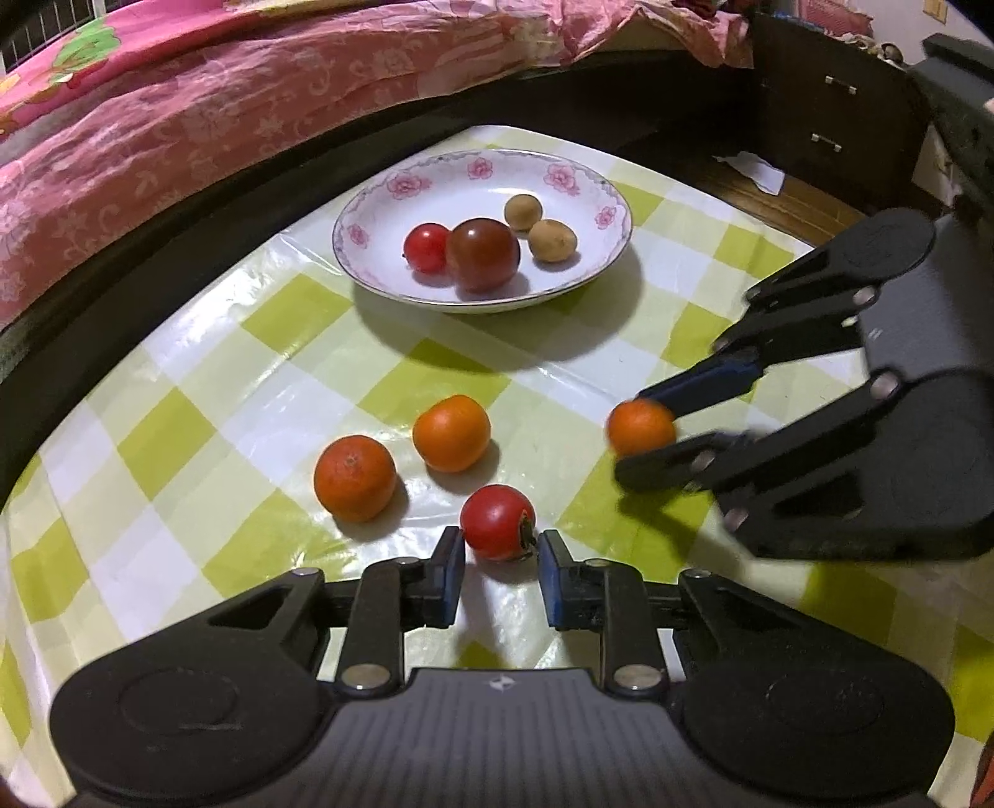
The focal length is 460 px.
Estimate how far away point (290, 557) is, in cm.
17.4
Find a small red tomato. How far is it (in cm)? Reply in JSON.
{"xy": [498, 514], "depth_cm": 14.9}
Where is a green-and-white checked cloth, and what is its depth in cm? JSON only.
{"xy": [171, 495], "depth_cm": 18.9}
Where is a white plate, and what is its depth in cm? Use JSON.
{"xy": [446, 189], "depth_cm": 30.6}
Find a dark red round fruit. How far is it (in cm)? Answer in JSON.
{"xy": [484, 250], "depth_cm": 22.4}
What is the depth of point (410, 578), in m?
0.108
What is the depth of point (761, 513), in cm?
10.2
